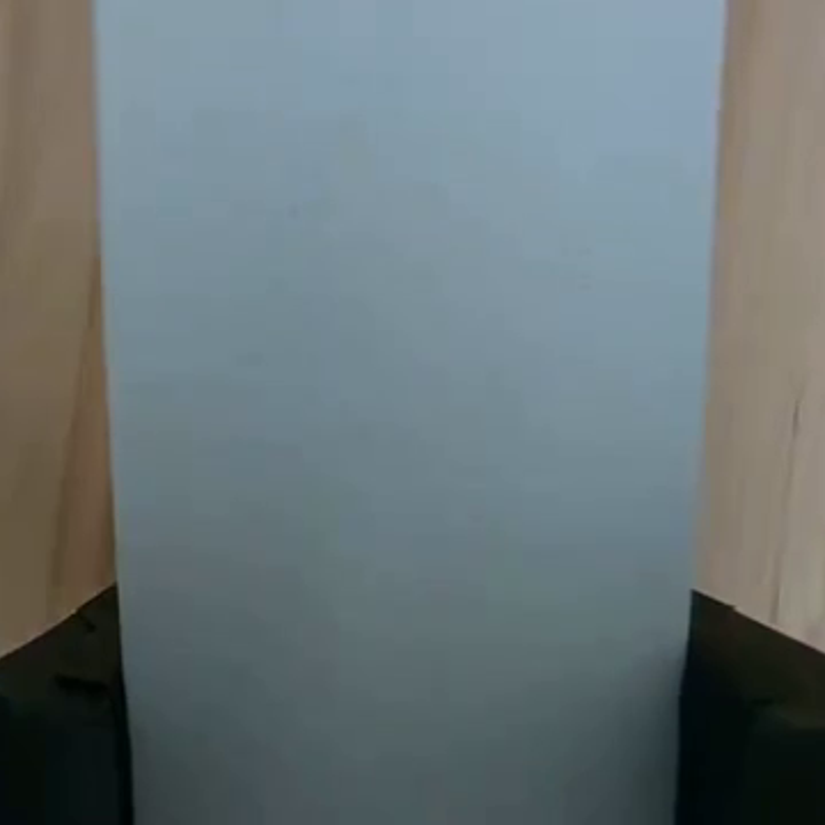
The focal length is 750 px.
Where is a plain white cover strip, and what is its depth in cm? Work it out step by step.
Position in the image: (406, 175)
Opposite edges: (113, 412), (700, 412)
Size in pixels = 700 - 113 = 587 px
Physical size ≈ 4.8 cm
Depth = focal length · physical size / size in pixels = 750 · 4.8 / 587 = 6.1 cm
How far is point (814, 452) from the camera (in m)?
0.133
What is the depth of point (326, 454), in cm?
6.0
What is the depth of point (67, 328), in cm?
10.4
